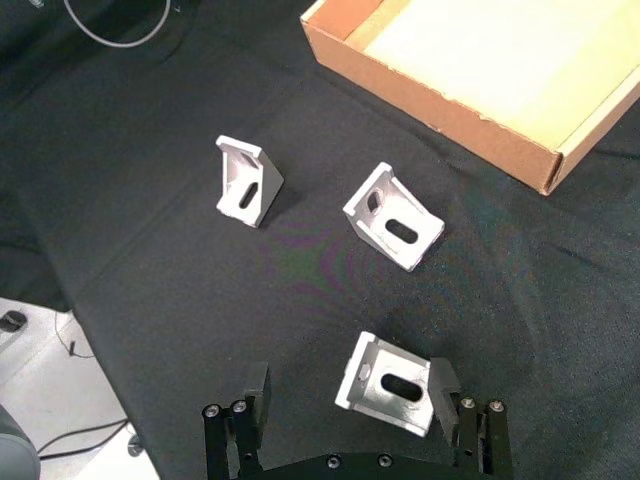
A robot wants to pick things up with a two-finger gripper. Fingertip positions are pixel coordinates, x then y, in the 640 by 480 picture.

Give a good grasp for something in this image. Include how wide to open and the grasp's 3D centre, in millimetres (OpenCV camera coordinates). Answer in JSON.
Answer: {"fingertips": [[340, 272], [433, 168]], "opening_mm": 83, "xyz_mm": [40, -13, 232]}

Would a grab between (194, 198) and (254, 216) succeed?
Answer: No

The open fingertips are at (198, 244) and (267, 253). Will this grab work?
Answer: No

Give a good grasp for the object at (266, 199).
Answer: [[232, 223], [277, 145]]

